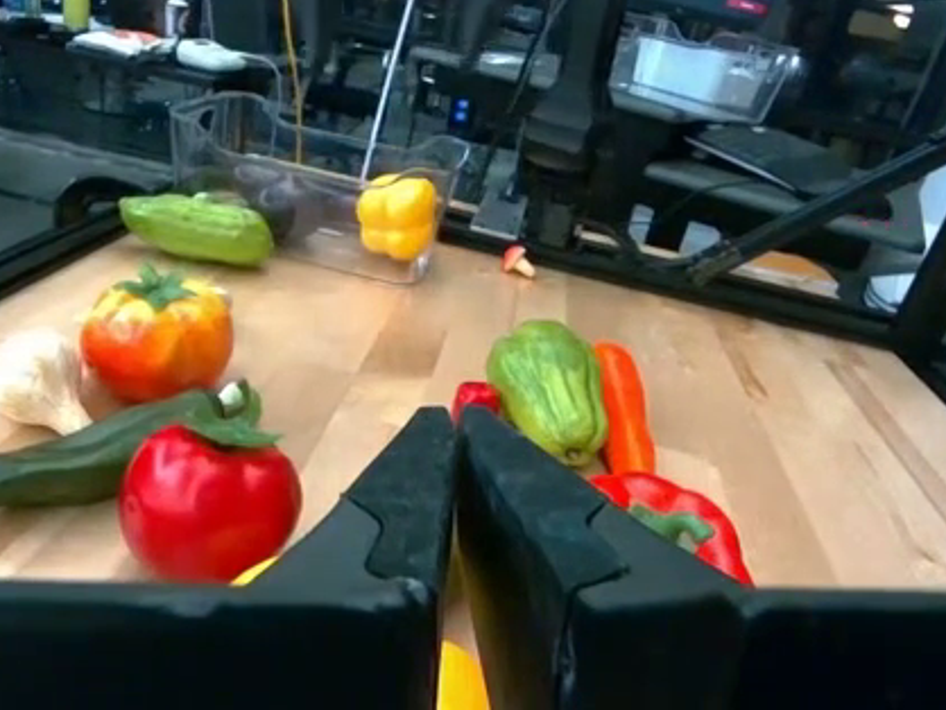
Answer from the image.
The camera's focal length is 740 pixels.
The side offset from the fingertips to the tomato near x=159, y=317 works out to five inches to the left.
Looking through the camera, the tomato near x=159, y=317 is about fifteen inches away.
